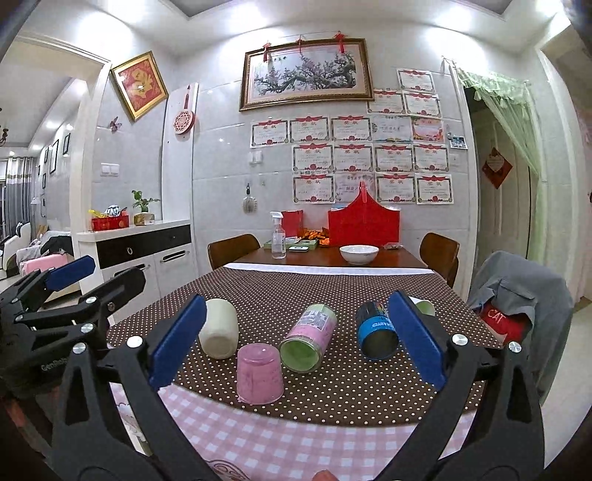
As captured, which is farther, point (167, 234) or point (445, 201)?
point (167, 234)

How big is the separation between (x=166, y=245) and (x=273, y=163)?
37.11 inches

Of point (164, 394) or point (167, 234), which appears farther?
point (167, 234)

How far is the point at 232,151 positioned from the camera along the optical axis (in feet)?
5.162

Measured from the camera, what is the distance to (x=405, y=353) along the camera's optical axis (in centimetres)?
32.4

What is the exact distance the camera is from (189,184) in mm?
1659

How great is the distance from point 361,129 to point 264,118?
682mm

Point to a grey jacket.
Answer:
[518,296]

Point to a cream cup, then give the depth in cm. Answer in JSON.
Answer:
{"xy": [219, 328], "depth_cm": 33.3}

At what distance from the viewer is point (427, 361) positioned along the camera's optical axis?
69 millimetres

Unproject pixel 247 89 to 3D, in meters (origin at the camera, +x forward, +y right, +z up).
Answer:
(1.478, -0.372, 1.064)

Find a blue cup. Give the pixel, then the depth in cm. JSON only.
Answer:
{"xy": [376, 329], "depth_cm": 32.1}

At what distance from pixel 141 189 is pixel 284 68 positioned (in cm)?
144.6

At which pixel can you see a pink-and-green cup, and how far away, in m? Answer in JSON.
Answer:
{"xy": [309, 342], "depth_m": 0.300}

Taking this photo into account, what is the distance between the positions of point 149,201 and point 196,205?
391 mm

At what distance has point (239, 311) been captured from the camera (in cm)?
52.1

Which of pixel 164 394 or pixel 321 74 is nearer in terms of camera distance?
pixel 164 394

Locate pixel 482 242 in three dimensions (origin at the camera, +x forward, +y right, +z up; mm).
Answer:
(1877, 2019, -142)

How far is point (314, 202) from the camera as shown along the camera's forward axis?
1.490m

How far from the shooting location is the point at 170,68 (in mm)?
1552

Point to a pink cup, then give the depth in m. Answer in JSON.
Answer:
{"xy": [259, 373], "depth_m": 0.244}

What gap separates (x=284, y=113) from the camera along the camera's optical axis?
1.457 m
